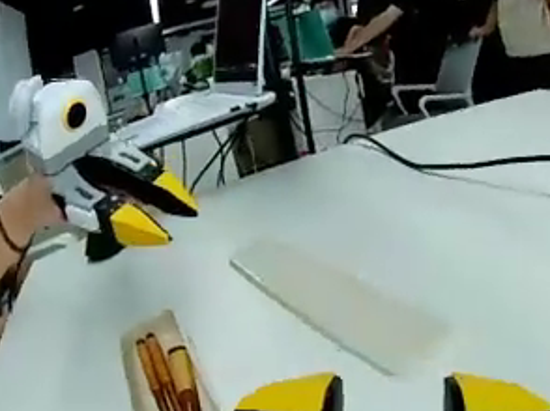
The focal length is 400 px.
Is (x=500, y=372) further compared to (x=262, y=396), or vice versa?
(x=500, y=372)

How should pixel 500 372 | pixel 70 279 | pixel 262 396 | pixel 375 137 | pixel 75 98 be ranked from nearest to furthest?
pixel 262 396, pixel 500 372, pixel 75 98, pixel 70 279, pixel 375 137

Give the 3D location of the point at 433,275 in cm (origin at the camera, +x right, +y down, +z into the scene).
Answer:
(11.9, 5.5, 28.0)

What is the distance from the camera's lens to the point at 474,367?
0.19 metres

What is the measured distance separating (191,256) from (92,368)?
175mm

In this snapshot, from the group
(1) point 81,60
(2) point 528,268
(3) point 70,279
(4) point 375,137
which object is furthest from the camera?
(1) point 81,60

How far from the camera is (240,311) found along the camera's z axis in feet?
1.02

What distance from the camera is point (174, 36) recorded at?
4.66 metres

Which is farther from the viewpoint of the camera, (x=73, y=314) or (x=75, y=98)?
(x=73, y=314)

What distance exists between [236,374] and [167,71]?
426.5cm

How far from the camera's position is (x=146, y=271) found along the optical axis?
1.382 ft

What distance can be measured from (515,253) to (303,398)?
0.26 m

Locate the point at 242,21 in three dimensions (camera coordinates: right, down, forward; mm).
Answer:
(-74, -314, 635)

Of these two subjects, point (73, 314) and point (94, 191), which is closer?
point (94, 191)

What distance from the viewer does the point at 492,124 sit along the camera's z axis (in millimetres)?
619

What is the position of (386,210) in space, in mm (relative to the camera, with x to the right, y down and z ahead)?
(118, 5, 408)

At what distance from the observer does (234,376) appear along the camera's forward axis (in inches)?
9.54

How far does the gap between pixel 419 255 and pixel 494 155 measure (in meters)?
0.26

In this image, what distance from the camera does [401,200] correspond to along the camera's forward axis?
41.7 centimetres

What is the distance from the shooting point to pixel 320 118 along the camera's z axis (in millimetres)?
1988

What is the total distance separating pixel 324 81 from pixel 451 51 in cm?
74.7

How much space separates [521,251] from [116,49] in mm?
4089

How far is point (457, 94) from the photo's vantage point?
5.992 feet
